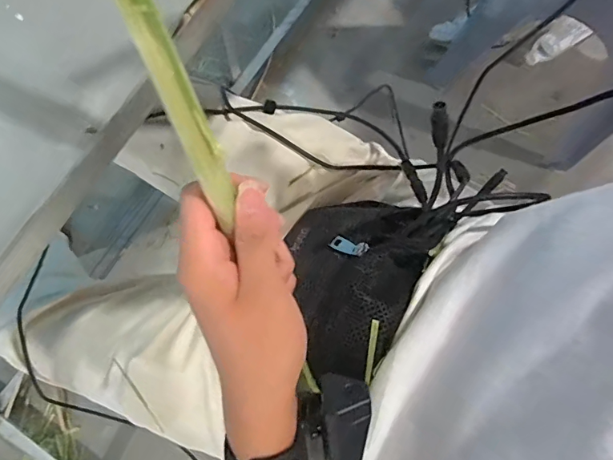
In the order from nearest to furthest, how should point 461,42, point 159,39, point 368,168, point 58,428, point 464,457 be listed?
point 159,39 < point 464,457 < point 368,168 < point 58,428 < point 461,42

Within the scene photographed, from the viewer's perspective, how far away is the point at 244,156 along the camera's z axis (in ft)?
1.580

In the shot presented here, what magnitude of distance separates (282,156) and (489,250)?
0.822 feet

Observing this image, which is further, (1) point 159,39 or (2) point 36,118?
(2) point 36,118

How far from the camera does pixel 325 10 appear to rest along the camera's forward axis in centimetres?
118.0

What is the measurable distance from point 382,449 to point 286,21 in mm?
1118

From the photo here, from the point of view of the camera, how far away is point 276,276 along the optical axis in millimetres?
254

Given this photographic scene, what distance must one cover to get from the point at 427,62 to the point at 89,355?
102.3 centimetres

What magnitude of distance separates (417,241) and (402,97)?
2.881 ft

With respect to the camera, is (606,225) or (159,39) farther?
(606,225)

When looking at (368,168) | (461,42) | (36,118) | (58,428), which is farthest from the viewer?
(461,42)

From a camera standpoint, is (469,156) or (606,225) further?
(469,156)

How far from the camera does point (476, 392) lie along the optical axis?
25.9cm

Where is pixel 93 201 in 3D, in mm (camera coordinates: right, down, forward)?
(-516, -69, 1077)

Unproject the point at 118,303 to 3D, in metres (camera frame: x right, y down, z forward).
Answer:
(-0.233, 0.091, 0.552)

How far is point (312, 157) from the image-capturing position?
0.494 meters

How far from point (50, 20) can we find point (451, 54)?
41.52 inches

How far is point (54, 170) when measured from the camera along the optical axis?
0.860ft

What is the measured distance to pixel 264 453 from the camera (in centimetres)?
25.3

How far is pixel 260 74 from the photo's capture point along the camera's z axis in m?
1.163

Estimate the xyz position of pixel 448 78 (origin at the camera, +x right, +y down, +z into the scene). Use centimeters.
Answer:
(34.8, -37.2, 114.3)

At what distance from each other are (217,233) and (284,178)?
0.242 metres

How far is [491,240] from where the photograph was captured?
32.1 cm
